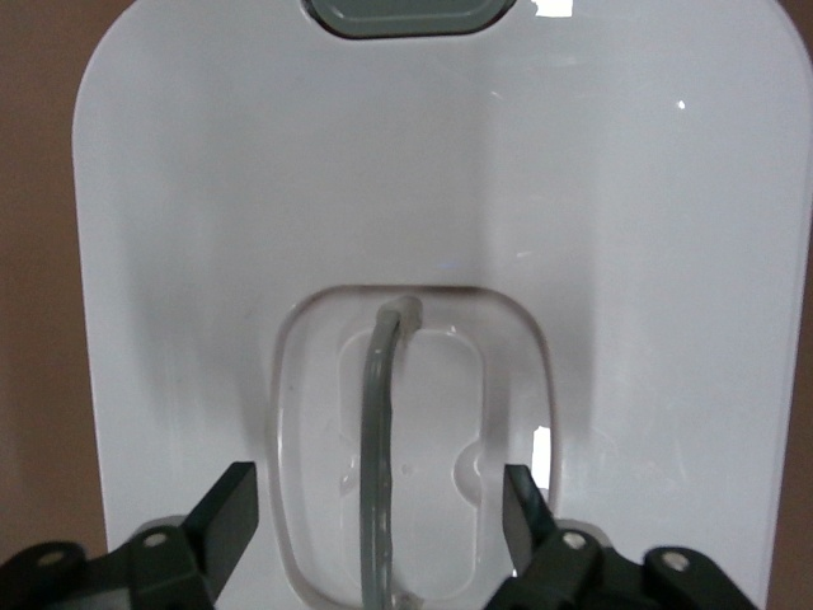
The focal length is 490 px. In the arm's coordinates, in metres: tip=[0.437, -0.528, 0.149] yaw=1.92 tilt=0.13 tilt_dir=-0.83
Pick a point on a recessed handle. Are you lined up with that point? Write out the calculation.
Recessed handle: at (377, 420)
Where the gripper would land: (379, 496)
Offset right in the picture ~ 0.001 m
Offset up in the picture ~ 0.028 m
Picture right, in the arm's axes = (cos(yaw), sin(yaw)) = (cos(1.92), sin(1.92)) = (-0.342, 0.940)
Picture up, in the arm's axes = (-sin(yaw), cos(yaw)) = (-0.940, -0.342)
Move = offset right * picture right + offset up * picture up = 0.001 * (-0.342, 0.940) + 0.028 * (-0.940, -0.342) = (-0.027, -0.009) m
New position = tip + move = (0.437, -0.528) + (-0.027, -0.009) = (0.410, -0.537) m
Length of the move = sqrt((-0.027)**2 + (-0.009)**2) = 0.028 m
Lined up (within 0.02 m)? 0.028 >= 0.02, so no
